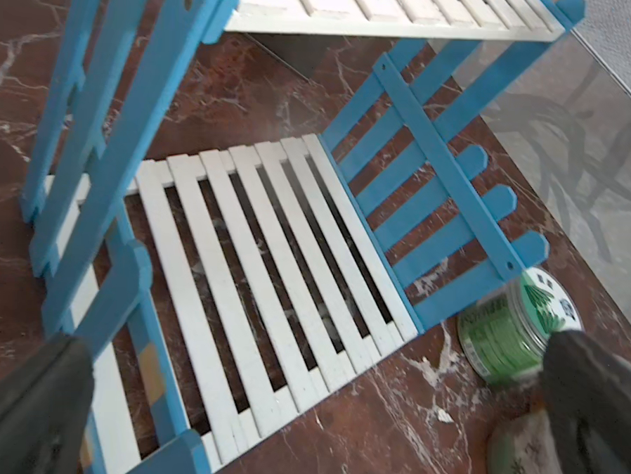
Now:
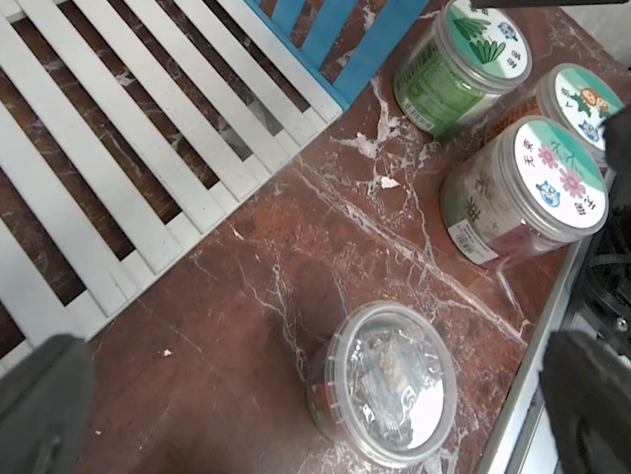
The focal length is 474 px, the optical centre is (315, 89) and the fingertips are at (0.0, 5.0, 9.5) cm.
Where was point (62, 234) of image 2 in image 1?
[202, 373]
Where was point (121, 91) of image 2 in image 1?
[259, 258]
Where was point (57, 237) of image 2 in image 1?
[198, 374]
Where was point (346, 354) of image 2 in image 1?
out of view
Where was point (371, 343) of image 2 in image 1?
out of view
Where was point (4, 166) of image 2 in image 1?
[173, 297]
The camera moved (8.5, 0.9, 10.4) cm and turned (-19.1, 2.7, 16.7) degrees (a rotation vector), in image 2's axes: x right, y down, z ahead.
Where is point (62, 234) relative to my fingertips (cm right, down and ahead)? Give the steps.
Match in image 1: (202, 373)
Lens distortion: small
With the camera's turn undone = (202, 373) rotated by (19.1, -2.7, -16.7) degrees = (250, 211)
Parallax in x = 250 - 62 = 188 px
Pixels from centre = 250 - 315 = -65 px
Depth = (focal length × move right - pixels from centre × move ahead) / parallax = (474 × 8.5 - (-65) × 10.4) / 188 = (4029 - (-676)) / 188 = 4705 / 188 = 25.0 cm
Right of the camera ≈ -13.3 cm
Down from the camera ≈ 7.2 cm
From the fingertips = (right, down, depth) - fingertips = (-13.3, 7.2, 25.0) - (0.0, 5.0, 9.5) = (-13.3, 2.2, 15.5) cm
Would the fingertips close on that exact spot? no
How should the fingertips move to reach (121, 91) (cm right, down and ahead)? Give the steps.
Match in image 1: (259, 258)
Lens distortion: small
With the camera's turn undone = (259, 258) rotated by (19.1, -2.7, -16.7) degrees = (266, 107)
Parallax in x = 266 - 121 = 145 px
Pixels from centre = 266 - 315 = -49 px
Depth = (focal length × move right - pixels from centre × move ahead) / parallax = (474 × 8.5 - (-49) × 10.4) / 145 = (4029 - (-509.6)) / 145 = 4538.6 / 145 = 31.3 cm
Right of the camera = (x - centre x) × depth / focal length = (121 - 315) × 31.3 / 474 = -12.8 cm
Down from the camera = (y - centre y) × depth / focal length = (91 - 89) × 31.3 / 474 = 0.1 cm
From the fingertips = (right, down, depth) - fingertips = (-12.8, 0.1, 31.3) - (0.0, 5.0, 9.5) = (-12.8, -4.9, 21.8) cm
Would the fingertips close on that exact spot? no
